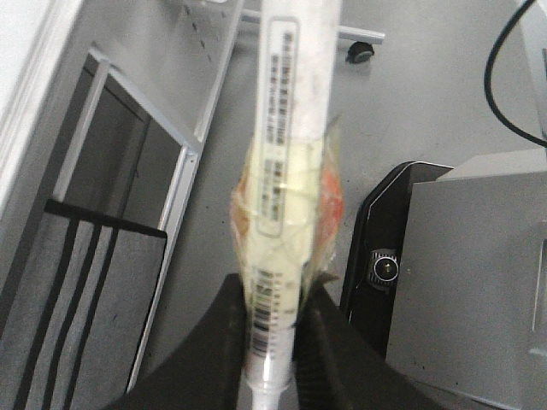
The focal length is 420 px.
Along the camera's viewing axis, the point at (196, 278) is 1049 millimetres out.
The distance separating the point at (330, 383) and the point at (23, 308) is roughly 361 millimetres.
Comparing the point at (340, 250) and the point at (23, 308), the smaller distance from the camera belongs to the point at (23, 308).
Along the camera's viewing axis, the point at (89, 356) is 462 millimetres out.
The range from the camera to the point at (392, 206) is 908 millimetres.
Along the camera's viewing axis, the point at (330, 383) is 69 millimetres out.
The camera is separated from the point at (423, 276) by 731 millimetres.
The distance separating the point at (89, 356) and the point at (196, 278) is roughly 589 millimetres.
